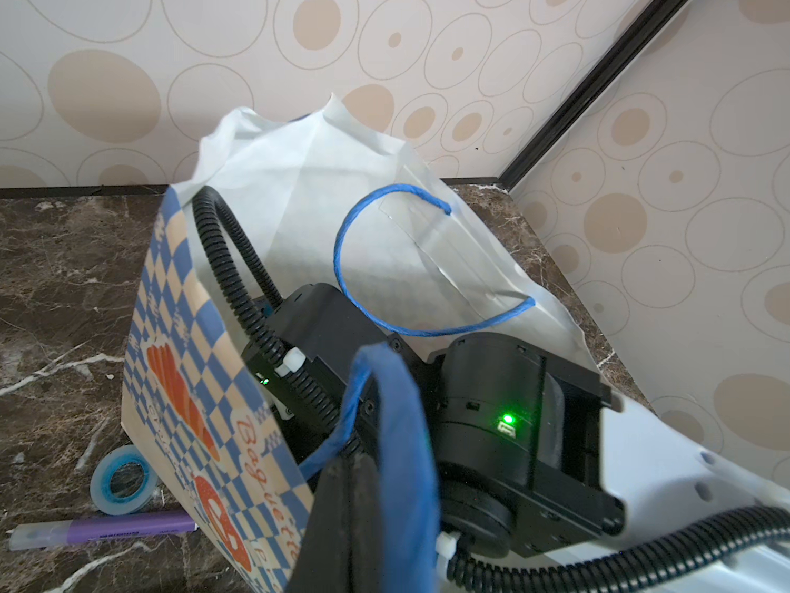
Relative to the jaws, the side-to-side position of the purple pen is 222 millimeters to the left.
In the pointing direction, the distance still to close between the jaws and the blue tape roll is 118 millimeters.
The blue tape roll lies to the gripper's left.
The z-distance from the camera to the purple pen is 274 millimeters.
